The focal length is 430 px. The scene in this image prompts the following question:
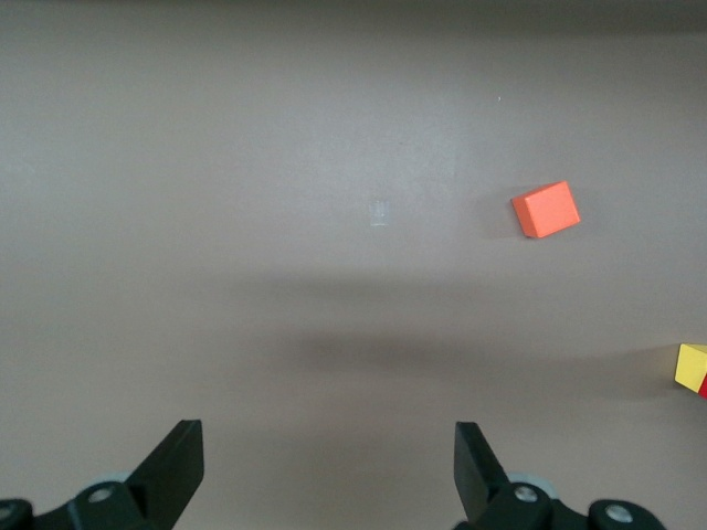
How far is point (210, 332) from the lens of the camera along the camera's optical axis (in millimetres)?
562

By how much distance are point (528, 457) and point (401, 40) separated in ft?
1.81

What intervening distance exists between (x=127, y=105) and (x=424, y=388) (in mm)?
518

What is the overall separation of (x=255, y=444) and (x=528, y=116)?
54.6cm

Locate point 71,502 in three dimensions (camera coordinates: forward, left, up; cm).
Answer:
(10.2, 6.8, -5.6)

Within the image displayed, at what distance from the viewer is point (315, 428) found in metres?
0.57

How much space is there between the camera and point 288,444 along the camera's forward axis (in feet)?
1.89

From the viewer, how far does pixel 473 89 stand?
505 millimetres

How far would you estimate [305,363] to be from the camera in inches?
22.08

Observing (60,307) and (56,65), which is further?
(60,307)

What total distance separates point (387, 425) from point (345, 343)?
124mm

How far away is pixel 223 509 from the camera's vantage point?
59.4 cm

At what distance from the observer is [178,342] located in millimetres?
566

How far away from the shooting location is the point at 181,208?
54.1 cm

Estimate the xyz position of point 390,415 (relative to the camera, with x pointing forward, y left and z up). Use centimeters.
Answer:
(56.4, -4.4, -19.3)

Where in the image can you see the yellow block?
(693, 367)

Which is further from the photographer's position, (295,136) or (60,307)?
(60,307)

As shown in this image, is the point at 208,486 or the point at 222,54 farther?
the point at 208,486
